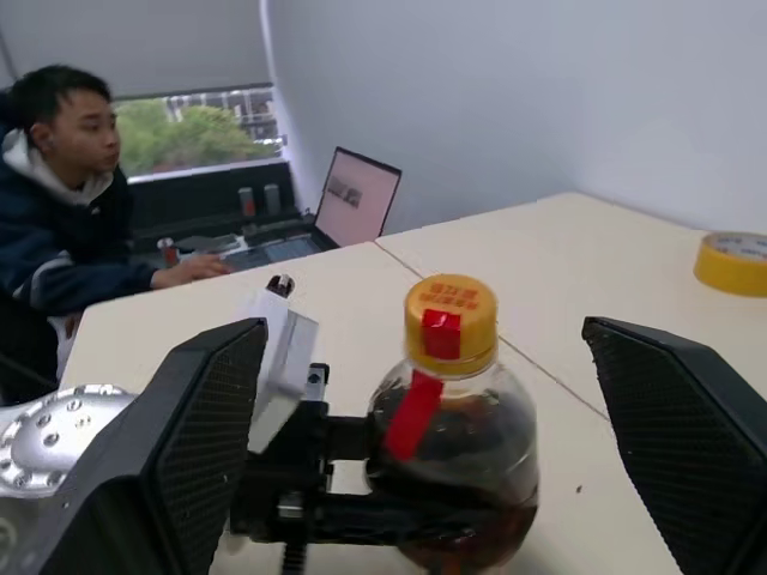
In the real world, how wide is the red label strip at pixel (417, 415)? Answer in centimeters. Approximately 1.1 cm.
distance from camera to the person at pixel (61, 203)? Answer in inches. About 37.9 in from the camera.
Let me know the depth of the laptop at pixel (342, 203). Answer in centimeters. Depth: 103.0 cm.
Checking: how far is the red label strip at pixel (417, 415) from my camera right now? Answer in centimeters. It's 15.9 cm away.
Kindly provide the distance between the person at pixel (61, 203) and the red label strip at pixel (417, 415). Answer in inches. It's about 41.9 in.
